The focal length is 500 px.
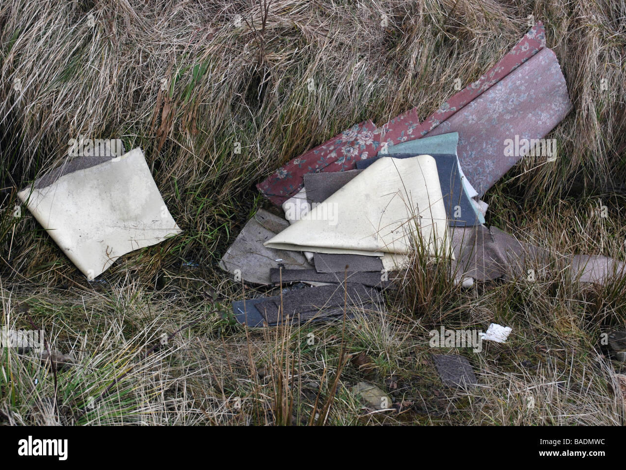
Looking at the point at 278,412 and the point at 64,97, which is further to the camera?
the point at 64,97

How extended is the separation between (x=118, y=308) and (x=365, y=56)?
2.42 metres

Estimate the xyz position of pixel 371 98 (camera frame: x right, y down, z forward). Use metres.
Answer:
(0.43, -1.00, 3.69)

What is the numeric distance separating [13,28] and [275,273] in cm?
222

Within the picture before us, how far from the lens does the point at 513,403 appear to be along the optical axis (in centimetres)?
224

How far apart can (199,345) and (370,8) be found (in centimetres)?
281

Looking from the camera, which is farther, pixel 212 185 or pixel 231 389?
pixel 212 185

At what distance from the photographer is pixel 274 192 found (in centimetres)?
361

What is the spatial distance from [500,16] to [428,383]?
2999mm

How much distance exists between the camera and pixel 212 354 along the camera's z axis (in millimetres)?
2514

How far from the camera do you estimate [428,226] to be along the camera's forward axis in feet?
10.6

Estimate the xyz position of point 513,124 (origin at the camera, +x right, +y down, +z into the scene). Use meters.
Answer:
(1.54, -0.85, 3.85)

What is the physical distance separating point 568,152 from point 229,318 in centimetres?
284

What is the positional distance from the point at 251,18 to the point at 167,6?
1.97 ft

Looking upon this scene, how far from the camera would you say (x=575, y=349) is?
8.67 feet

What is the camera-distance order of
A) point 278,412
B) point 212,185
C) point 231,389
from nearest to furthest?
1. point 278,412
2. point 231,389
3. point 212,185

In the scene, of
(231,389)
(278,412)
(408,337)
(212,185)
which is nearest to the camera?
(278,412)

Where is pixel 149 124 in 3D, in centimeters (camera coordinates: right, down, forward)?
(-108, -73, 330)

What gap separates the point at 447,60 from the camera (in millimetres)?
3841

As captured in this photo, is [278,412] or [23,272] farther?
[23,272]

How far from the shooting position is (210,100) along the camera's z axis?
3.34 meters

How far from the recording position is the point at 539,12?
158 inches

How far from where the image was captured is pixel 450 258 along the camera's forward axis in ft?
9.47
